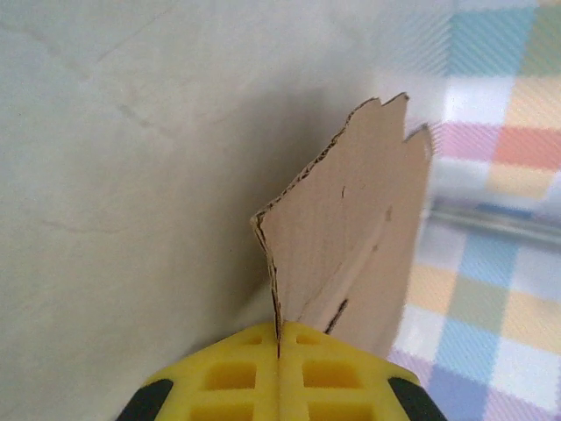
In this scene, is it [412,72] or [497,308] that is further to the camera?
[497,308]

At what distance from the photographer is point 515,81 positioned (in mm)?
424

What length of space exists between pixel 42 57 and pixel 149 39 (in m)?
0.023

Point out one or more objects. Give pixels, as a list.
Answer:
- cardboard (351, 237)

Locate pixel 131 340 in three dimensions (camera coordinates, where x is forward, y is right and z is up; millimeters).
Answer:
(88, -37, -33)

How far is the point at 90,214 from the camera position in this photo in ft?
0.232

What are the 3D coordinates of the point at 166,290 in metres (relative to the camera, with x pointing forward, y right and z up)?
(0.095, -0.030, -0.022)

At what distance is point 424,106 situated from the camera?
0.364 metres

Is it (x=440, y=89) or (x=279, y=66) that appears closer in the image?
(x=279, y=66)

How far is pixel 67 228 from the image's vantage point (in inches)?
2.65

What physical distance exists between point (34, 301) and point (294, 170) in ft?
0.326

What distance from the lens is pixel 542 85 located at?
1.366 feet

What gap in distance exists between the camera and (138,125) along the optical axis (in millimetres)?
75

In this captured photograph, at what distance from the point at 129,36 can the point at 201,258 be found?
0.061m

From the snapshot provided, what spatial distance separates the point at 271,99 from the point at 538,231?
2.353 ft

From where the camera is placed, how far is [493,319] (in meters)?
0.611

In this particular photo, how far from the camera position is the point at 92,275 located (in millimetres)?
74

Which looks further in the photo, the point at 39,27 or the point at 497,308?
the point at 497,308
